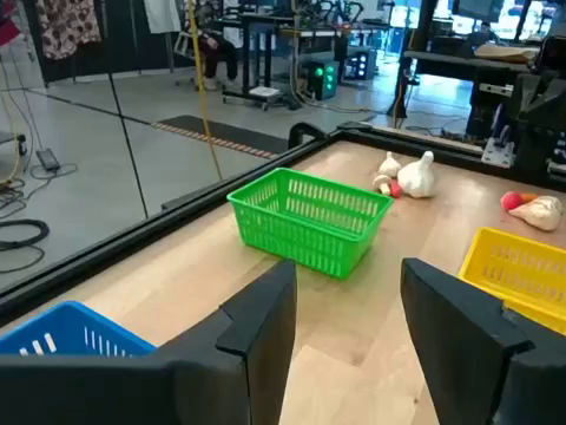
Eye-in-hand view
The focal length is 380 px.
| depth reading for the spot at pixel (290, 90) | 4.7 metres |
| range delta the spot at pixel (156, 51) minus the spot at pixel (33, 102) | 1.2 metres |
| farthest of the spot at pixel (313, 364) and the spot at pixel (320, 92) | The spot at pixel (320, 92) |
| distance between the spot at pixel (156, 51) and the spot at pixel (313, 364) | 5.9 metres |
